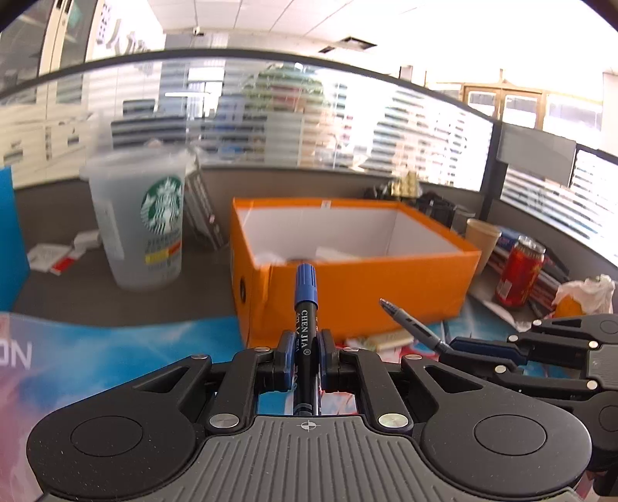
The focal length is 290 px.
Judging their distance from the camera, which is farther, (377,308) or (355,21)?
(355,21)

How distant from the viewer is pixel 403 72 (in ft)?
14.78

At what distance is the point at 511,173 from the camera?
0.61 m

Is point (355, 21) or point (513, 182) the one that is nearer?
point (513, 182)

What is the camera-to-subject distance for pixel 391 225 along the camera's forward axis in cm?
50.1

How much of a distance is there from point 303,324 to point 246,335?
15.5cm

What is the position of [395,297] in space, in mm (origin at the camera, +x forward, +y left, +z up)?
(300, -92, -33)

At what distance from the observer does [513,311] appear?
0.40 meters

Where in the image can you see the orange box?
(359, 294)

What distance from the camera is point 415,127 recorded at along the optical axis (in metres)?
0.55

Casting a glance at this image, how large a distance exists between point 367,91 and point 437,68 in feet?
17.90

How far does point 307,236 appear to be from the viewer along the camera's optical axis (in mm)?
455

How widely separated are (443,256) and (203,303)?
29.4 centimetres

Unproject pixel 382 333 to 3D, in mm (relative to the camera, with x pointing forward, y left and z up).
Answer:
(321, -84, -77)

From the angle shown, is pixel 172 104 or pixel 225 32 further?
pixel 225 32

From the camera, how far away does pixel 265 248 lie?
1.445 feet

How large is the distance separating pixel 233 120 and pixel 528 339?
51.5cm

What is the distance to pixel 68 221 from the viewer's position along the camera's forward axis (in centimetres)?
41.6

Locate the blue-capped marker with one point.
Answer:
[306, 305]
